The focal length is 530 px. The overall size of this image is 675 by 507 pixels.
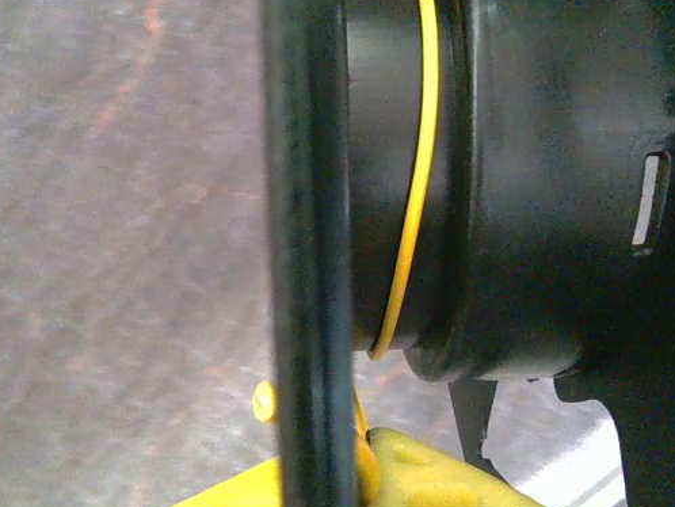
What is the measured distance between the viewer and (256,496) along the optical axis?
0.07 metres

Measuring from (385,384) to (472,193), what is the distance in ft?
0.87

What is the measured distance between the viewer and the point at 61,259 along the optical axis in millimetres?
396

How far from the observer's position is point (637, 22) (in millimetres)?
92

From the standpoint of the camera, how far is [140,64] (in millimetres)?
404

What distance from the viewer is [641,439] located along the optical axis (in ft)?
0.32

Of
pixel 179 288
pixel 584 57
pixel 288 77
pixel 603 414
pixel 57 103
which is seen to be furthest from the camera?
pixel 57 103

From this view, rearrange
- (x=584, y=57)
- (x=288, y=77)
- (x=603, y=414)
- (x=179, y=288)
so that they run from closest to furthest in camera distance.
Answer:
(x=288, y=77) → (x=584, y=57) → (x=603, y=414) → (x=179, y=288)

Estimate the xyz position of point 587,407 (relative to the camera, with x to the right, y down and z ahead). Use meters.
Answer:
(0.151, 0.093, 0.314)

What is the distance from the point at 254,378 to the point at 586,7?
0.31m

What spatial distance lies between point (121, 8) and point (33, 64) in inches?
3.25

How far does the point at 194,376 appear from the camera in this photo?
36.5cm

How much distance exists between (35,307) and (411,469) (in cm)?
39.7

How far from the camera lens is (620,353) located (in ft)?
0.34

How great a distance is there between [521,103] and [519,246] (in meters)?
0.02

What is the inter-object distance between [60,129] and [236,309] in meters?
0.20

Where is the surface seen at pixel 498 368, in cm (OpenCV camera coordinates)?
(3.4, 2.4, 11.0)

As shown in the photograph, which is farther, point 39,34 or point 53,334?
point 39,34

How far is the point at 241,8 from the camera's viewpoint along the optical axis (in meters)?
0.39

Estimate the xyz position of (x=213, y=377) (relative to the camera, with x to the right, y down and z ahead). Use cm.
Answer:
(-8.4, 8.4, 36.2)

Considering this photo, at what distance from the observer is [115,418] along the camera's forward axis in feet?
1.22

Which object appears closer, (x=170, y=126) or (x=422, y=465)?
(x=422, y=465)

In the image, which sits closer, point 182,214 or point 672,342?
point 672,342
